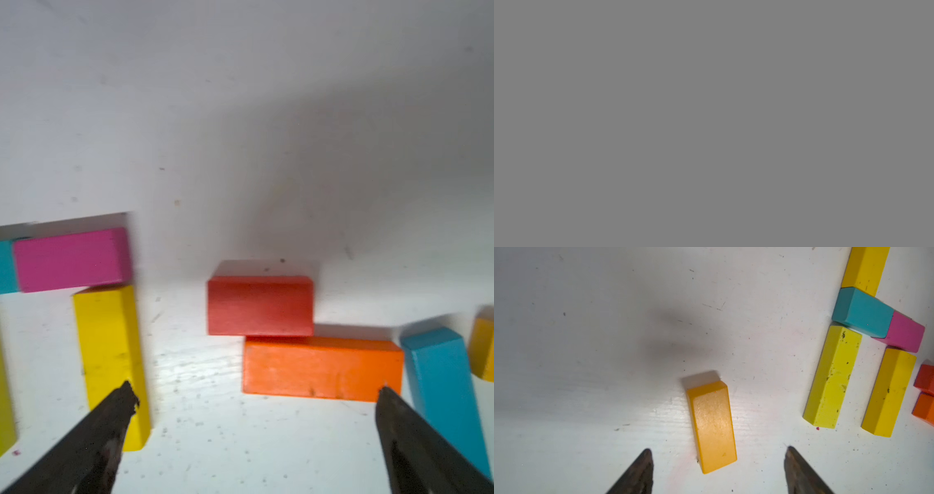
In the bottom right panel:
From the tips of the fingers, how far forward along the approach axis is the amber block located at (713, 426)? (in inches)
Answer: 1.6 in
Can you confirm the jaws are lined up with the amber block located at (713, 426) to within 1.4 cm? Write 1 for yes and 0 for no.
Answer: 0
